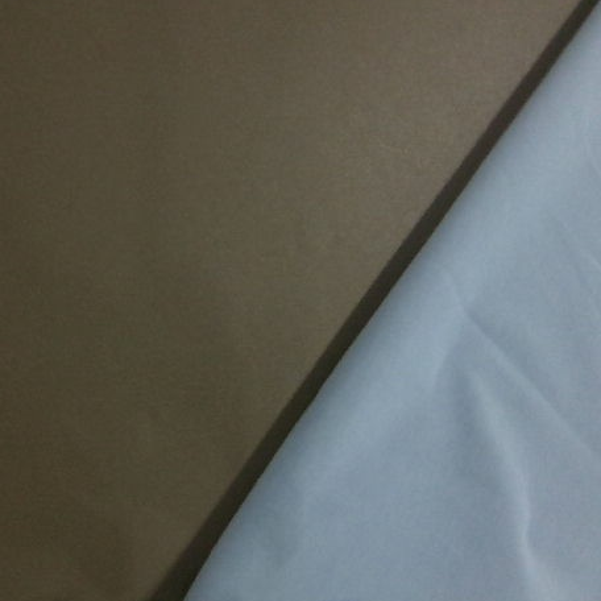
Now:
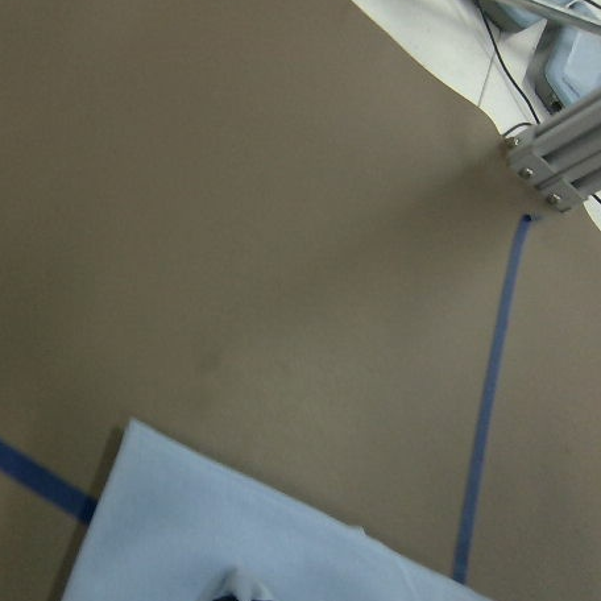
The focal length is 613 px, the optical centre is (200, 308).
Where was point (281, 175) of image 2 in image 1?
out of view
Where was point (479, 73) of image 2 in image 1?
out of view
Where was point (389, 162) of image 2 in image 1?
out of view
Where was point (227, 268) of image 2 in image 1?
out of view
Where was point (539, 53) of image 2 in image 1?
out of view
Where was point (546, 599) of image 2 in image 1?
out of view
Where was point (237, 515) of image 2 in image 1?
out of view
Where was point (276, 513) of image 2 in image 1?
out of view
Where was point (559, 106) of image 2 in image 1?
out of view
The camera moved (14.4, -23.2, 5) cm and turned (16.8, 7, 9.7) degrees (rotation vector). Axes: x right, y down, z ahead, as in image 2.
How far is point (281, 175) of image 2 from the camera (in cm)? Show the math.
In image 1: out of view, so can't triangulate
Depth ≈ 37.3 cm
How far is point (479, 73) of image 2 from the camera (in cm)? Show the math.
In image 1: out of view, so can't triangulate
Depth ≈ 71.9 cm
